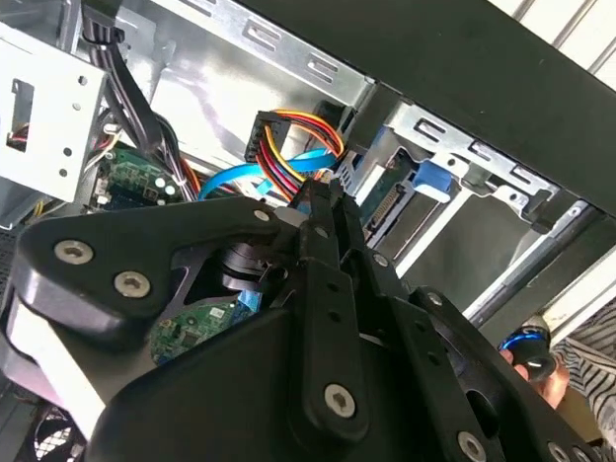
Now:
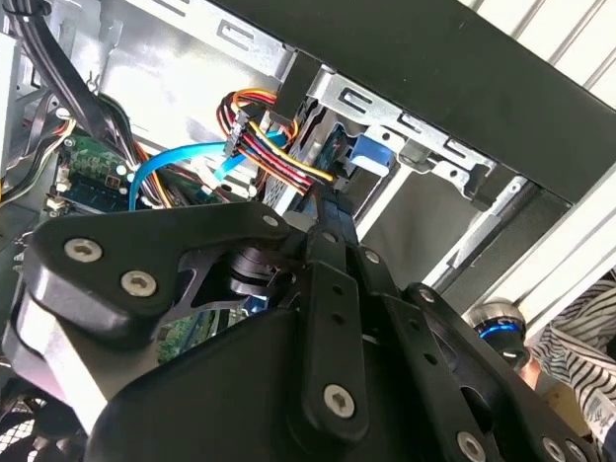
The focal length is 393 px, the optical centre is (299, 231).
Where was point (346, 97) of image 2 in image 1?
[421, 126]
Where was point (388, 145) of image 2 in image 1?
[452, 170]
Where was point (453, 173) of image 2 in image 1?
[513, 196]
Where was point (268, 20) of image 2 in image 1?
[356, 55]
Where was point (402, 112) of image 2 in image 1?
[473, 140]
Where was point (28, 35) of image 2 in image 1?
[103, 62]
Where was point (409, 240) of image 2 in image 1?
[449, 255]
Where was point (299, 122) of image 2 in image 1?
[345, 141]
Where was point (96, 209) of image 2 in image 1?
hidden
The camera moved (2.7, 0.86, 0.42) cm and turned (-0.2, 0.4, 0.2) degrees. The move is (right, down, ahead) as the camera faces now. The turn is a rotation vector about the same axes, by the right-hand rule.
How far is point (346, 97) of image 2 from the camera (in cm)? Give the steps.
Same point in image 1: (421, 126)
Lens distortion: small
With the camera's turn undone = (421, 126) rotated by (0.2, -0.4, -0.2) degrees = (418, 124)
Disparity in x = 418 - 346 = 72 px
Pixels from centre = 418 - 299 = 119 px
Depth = (focal length * move right - pixels from centre * move ahead) / disparity = (393 * 2.7 - 119 * 0.42) / 72 = (1061.1 - 49.98) / 72 = 1011.12 / 72 = 14.0 cm
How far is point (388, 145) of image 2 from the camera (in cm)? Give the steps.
Same point in image 1: (452, 170)
Lens distortion: small
With the camera's turn undone = (452, 170) rotated by (0.2, -0.4, -0.2) degrees = (449, 168)
Disparity in x = 449 - 388 = 61 px
Pixels from centre = 449 - 299 = 150 px
Depth = (focal length * move right - pixels from centre * move ahead) / disparity = (393 * 2.7 - 150 * 0.42) / 61 = (1061.1 - 63) / 61 = 998.1 / 61 = 16.4 cm
